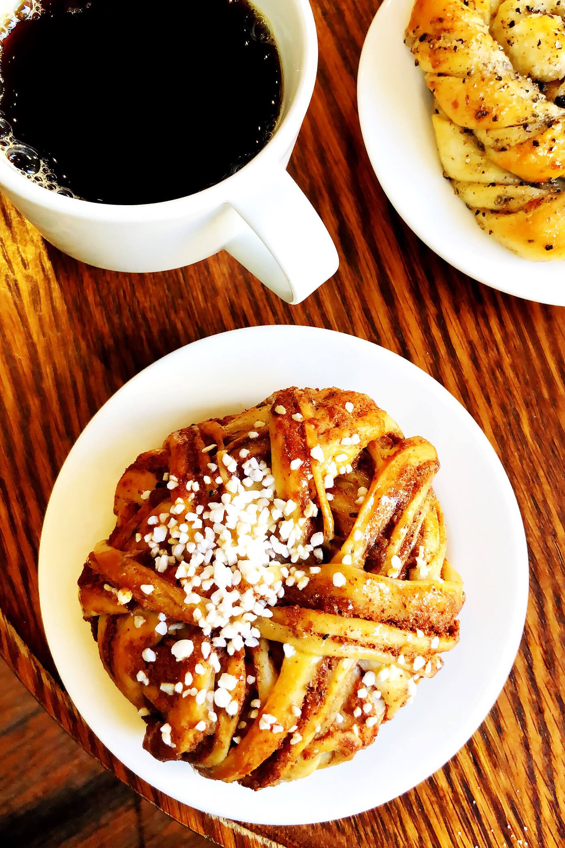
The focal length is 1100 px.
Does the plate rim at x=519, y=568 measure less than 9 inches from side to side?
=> Yes
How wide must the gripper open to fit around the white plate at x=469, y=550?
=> Approx. 6.3 inches
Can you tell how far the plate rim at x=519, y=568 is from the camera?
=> Approx. 14.4 inches
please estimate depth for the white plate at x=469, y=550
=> Approx. 14.5 inches
